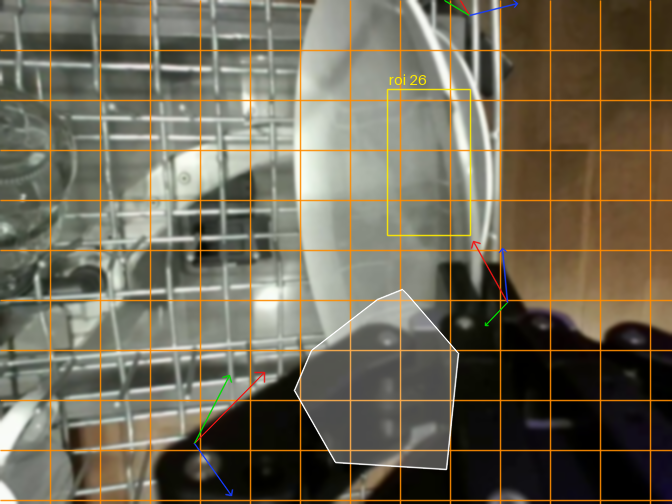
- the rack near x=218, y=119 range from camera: 44.1 centimeters
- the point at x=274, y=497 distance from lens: 8.7 centimeters
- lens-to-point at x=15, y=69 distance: 40.1 centimeters
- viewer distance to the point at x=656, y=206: 113.7 centimeters
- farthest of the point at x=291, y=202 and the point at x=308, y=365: the point at x=291, y=202
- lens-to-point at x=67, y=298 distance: 41.8 centimeters
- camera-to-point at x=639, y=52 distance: 107.1 centimeters
